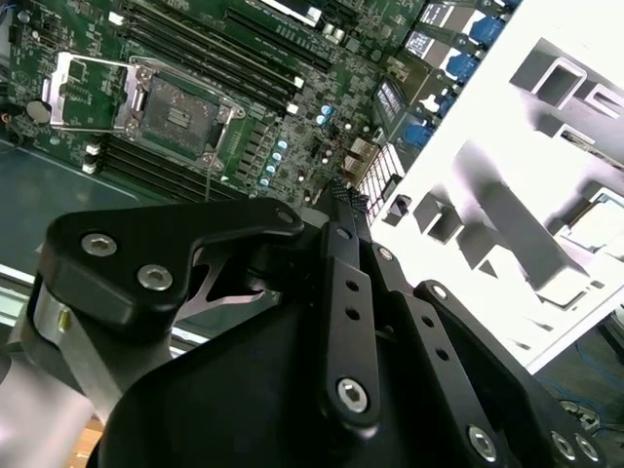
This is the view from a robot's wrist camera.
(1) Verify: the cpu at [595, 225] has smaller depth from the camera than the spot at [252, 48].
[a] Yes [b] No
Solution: b
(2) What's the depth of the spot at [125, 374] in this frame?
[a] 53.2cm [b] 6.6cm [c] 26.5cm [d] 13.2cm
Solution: b
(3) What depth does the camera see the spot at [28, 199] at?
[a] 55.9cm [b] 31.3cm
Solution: b
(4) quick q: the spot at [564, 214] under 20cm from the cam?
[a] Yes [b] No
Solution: b
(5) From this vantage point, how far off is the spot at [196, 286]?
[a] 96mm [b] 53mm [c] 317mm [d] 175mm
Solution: a
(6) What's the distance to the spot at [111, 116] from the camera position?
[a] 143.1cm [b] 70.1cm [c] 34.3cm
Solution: c
